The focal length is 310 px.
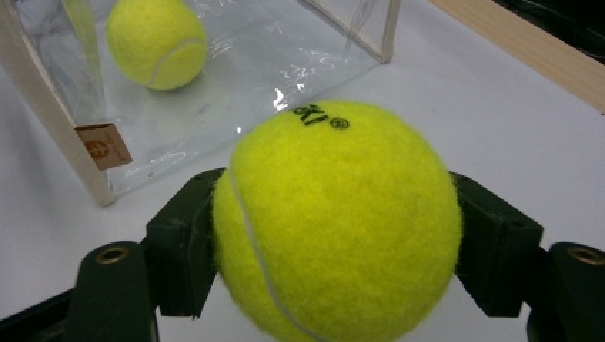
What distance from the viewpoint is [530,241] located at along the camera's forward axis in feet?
0.222

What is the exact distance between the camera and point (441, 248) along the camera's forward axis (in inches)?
2.62

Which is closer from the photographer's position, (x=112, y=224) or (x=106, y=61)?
(x=112, y=224)

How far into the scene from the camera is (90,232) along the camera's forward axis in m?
0.185

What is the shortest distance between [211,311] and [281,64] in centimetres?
19.6

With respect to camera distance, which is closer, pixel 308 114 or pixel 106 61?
pixel 308 114

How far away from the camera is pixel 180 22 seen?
20.5 cm

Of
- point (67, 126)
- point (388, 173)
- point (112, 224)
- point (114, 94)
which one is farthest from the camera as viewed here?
point (114, 94)

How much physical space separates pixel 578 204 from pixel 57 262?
1.066 feet

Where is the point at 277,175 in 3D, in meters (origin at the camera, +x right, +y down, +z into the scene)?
(-0.005, 0.001, 0.066)

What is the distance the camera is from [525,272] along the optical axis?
0.229 feet

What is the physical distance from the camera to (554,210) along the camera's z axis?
201mm

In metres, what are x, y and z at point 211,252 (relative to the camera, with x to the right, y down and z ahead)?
(-0.023, 0.021, 0.079)

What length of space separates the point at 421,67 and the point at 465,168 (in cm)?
10.4

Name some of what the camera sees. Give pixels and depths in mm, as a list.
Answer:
- small tan label [103, 147]: 167 mm

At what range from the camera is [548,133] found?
23.4cm

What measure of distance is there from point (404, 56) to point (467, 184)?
220mm

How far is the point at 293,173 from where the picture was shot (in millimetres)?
65
